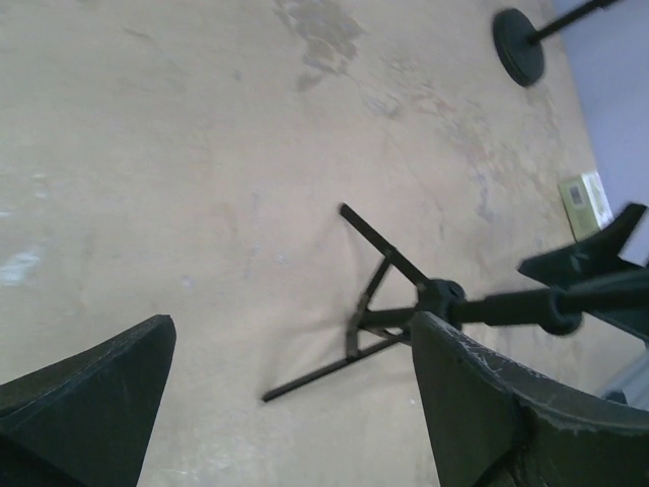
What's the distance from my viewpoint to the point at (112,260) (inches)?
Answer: Its depth is about 9.5 inches.
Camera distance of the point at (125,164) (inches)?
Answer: It's roughly 10.1 inches from the lens.
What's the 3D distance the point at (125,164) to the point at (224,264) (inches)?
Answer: That's roughly 3.3 inches.
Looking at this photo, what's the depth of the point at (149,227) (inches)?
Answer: About 10.1 inches from the camera.
